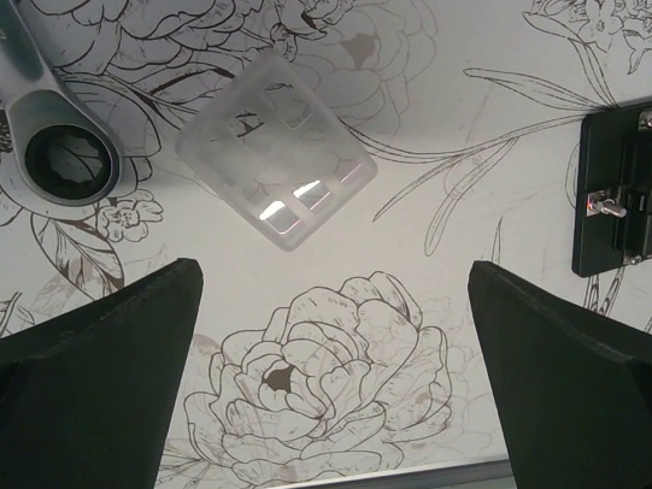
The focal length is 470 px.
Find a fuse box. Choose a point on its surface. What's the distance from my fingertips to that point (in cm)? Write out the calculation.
Where the fingertips would meet: at (319, 269), depth ~ 15.0 cm
Fuse box: at (650, 175), depth ~ 21.2 cm
Ahead = object depth - fingertip depth = 21.2 - 15.0 = 6.2 cm
Right of the fingertips ~ 14.7 cm
Down from the fingertips ~ -3.5 cm
Straight-line distance = sqrt(ahead**2 + right**2 + down**2) = sqrt(6.2**2 + 14.7**2 + (-3.5)**2) = 16.3 cm
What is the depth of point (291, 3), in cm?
16.8
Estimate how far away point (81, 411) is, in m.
0.082
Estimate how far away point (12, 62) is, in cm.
14.8
